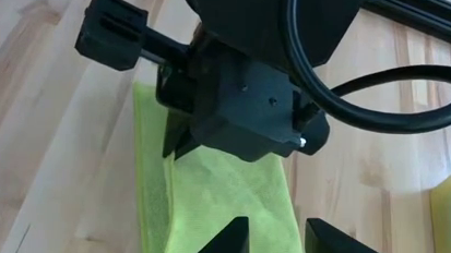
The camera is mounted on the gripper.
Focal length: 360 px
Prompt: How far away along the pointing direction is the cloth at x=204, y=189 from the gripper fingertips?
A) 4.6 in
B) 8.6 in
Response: B

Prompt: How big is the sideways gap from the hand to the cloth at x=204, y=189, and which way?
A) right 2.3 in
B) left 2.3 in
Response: B

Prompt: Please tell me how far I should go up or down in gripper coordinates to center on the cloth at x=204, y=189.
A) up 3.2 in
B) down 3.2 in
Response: B

